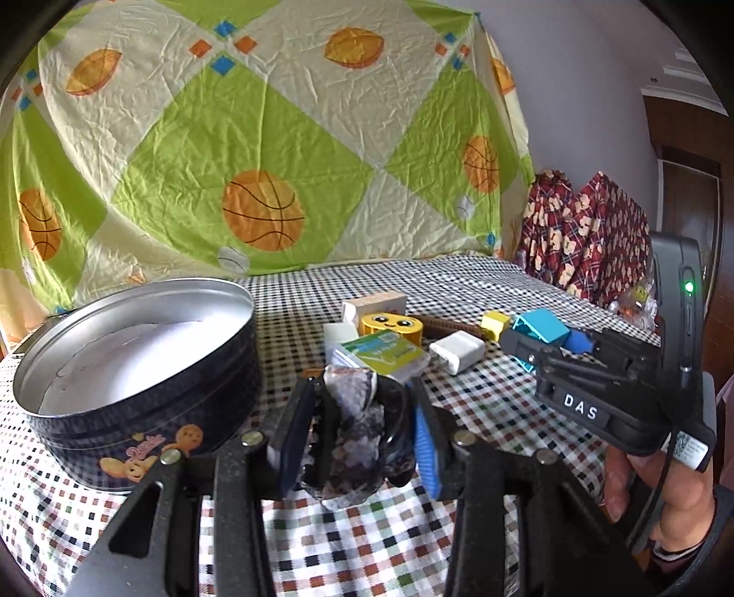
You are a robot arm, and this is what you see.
[request] Guess how far the point at (423, 344) is from the lens. Use cm. Format: JSON
[reply] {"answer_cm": 30.2}
[request] How far does the camera sit from the cookie tin seen at (138, 381), in cm? Format: JSON
[reply] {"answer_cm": 20.7}
[request] What's the as-the-crow-flies distance from the point at (588, 411) to the point at (328, 209), in cm? Format: JSON
[reply] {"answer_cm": 52.4}
